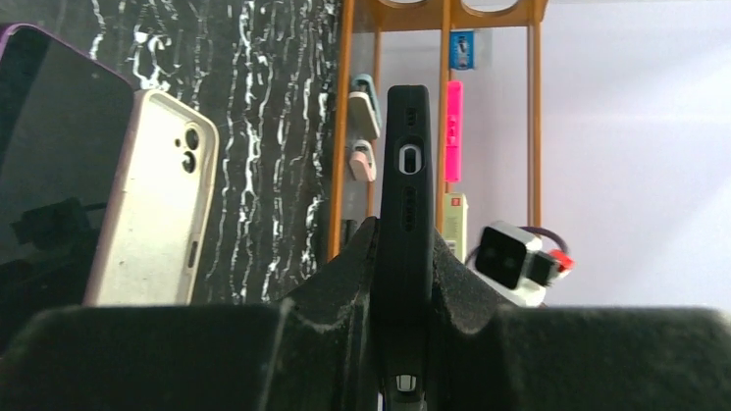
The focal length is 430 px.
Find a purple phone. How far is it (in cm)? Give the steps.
Pixel: (65, 98)
Edges: (66, 45), (66, 260)
Apparent span = 260 - 45 = 215 px
True span ≈ 10.7 cm
Depth = focal length × true span / apparent span = 430 × 10.7 / 215 = 21.4 cm
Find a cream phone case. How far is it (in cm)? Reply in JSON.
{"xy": [142, 275], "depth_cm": 26.2}
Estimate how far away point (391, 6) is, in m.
0.687
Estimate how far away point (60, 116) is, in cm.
20.8
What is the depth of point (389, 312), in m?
0.091
